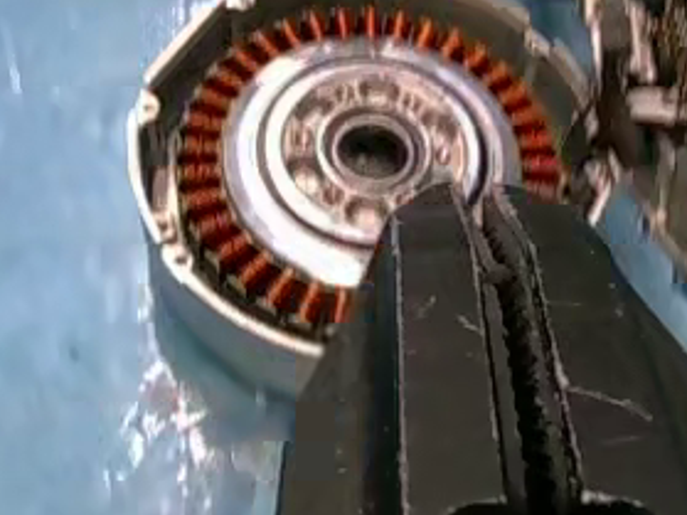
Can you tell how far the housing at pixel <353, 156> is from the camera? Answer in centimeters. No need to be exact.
Looks like 19 cm.
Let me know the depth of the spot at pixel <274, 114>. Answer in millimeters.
Depth: 193 mm.
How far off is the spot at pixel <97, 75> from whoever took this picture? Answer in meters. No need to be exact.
Close to 0.23 m.
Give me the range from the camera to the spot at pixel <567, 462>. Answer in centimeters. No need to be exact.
It's about 6 cm away.
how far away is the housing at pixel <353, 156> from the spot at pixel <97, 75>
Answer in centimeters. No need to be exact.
Just about 8 cm.
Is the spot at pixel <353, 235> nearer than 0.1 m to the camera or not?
nope
